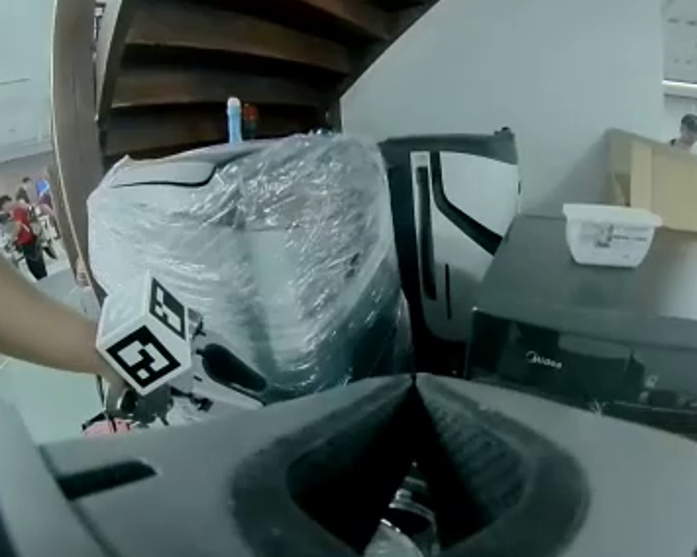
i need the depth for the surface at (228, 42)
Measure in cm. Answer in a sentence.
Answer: It's roughly 84.5 centimetres from the lens.
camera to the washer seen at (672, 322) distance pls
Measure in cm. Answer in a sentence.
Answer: That's 22.8 centimetres.
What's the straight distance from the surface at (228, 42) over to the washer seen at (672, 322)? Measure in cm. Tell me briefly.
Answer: Roughly 136.6 centimetres.
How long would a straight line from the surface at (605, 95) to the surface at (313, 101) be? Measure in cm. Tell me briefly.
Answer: Best guess: 151.9 centimetres.
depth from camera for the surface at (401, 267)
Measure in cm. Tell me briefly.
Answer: 115.8 centimetres from the camera.
